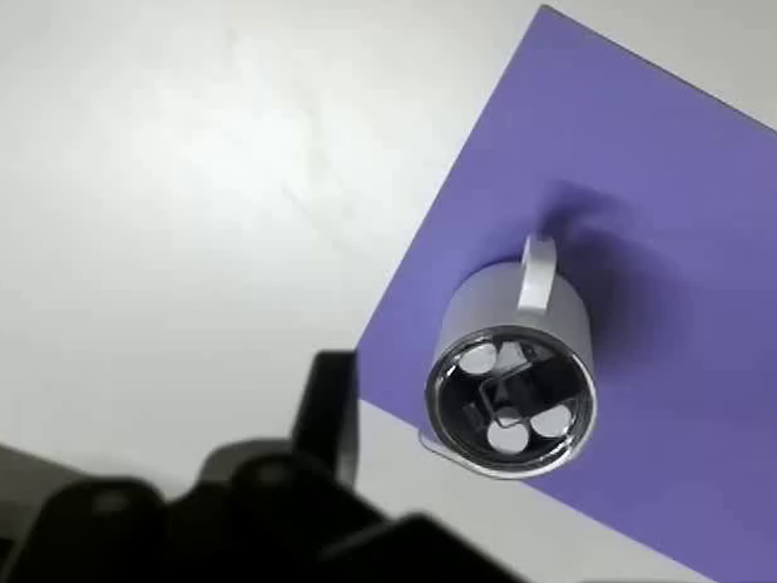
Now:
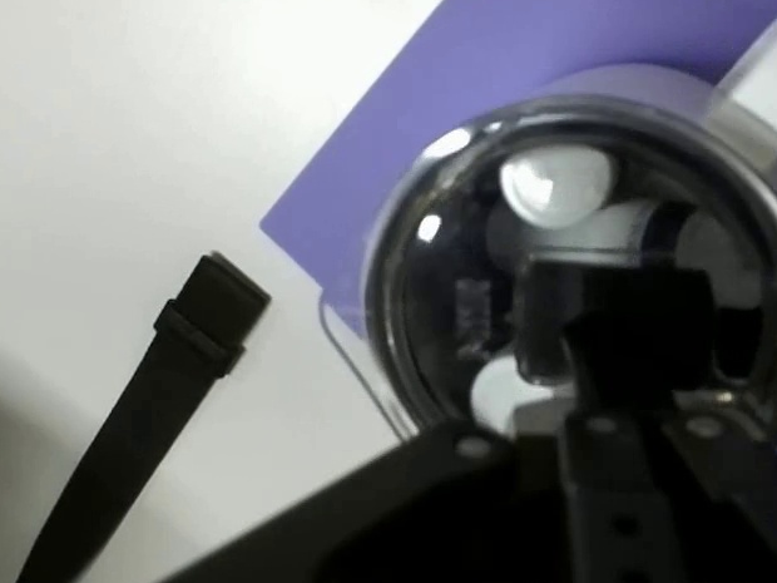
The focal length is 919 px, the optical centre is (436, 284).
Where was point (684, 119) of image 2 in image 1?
[520, 329]
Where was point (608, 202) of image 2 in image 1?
[502, 362]
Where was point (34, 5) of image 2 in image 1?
[188, 311]
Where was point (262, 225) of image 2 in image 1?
hidden
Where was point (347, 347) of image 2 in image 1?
[396, 431]
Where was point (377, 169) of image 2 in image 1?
[389, 344]
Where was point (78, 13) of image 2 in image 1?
[214, 309]
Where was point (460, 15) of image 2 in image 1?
[410, 267]
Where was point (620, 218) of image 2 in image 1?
[508, 366]
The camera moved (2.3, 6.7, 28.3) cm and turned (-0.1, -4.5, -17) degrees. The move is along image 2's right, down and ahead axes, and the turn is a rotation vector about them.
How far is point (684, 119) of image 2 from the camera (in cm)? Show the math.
In image 1: (520, 329)
Lens distortion: small
Corrected for the turn = (520, 329) rotated by (0.1, 4.5, 17) degrees = (576, 361)
Disparity in y = 361 - 119 = 242 px
Pixels from centre = 361 - 284 = 77 px
Depth = (focal length * move down - pixels from centre * move ahead) / disparity = (919 * 6.7 - 77 * 28.3) / 242 = (6157.3 - 2179.1) / 242 = 3978.2 / 242 = 16.4 cm
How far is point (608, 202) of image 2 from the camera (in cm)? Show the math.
In image 1: (502, 362)
Lens distortion: small
Corrected for the turn = (502, 362) rotated by (0.1, 4.5, 17) degrees = (548, 388)
Disparity in y = 388 - 202 = 186 px
Pixels from centre = 388 - 284 = 104 px
Depth = (focal length * move down - pixels from centre * move ahead) / disparity = (919 * 6.7 - 104 * 28.3) / 186 = (6157.3 - 2943.2) / 186 = 3214.1 / 186 = 17.3 cm
